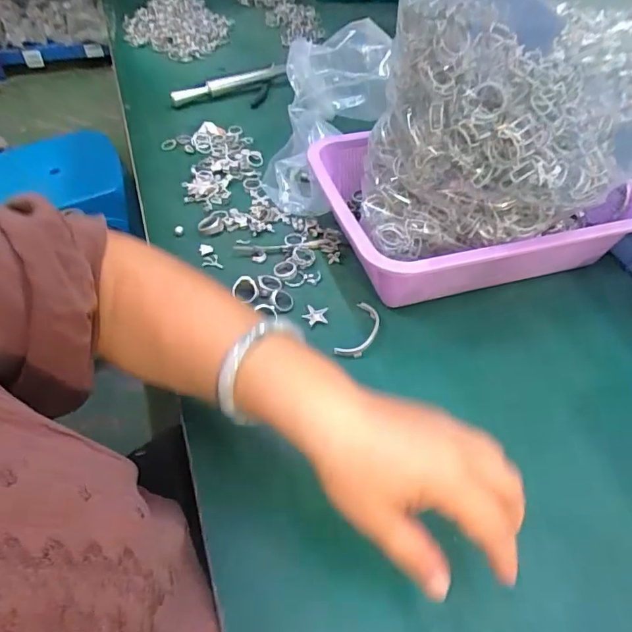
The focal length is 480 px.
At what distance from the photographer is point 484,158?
34.5 cm

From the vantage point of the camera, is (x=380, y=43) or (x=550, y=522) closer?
(x=550, y=522)

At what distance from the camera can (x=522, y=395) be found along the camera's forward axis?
398 mm

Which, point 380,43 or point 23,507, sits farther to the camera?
point 380,43

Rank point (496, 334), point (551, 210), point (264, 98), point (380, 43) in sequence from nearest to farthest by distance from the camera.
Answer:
point (551, 210), point (496, 334), point (380, 43), point (264, 98)

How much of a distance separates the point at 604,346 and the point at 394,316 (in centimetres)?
19.2

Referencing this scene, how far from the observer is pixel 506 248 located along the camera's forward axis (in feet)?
1.313

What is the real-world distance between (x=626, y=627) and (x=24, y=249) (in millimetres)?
408

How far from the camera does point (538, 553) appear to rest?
31.8 centimetres

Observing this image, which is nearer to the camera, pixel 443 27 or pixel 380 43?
pixel 443 27

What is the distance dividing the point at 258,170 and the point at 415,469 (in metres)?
0.460

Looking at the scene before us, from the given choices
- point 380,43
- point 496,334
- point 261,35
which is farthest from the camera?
point 261,35

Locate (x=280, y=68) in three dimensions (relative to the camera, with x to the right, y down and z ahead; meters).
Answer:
(-0.054, -0.381, 0.742)

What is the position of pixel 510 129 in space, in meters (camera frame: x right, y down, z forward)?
(0.130, -0.125, 0.322)

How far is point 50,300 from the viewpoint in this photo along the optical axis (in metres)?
0.261

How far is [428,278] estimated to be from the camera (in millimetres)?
404

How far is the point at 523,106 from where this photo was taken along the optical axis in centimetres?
33.5

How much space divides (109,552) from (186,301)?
14.4 centimetres

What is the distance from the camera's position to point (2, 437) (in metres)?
0.201

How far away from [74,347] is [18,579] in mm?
134

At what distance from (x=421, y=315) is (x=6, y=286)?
0.338 m

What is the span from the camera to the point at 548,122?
35.0 cm

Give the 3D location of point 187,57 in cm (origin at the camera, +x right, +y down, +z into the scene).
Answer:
(-21.8, -43.8, 81.7)
